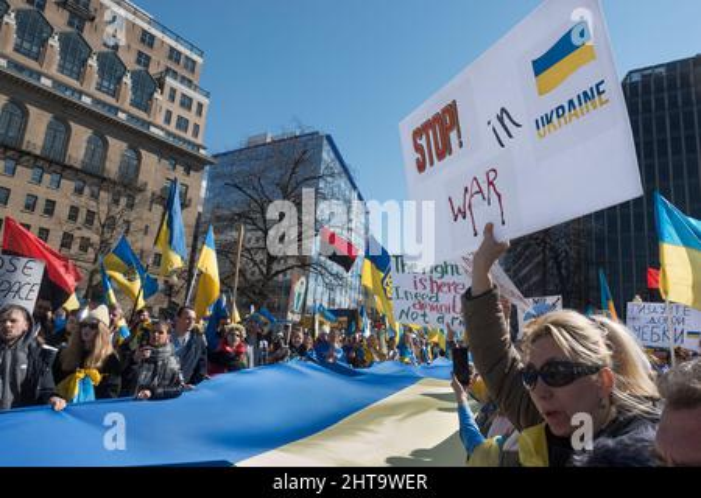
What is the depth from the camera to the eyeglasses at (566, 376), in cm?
146.9
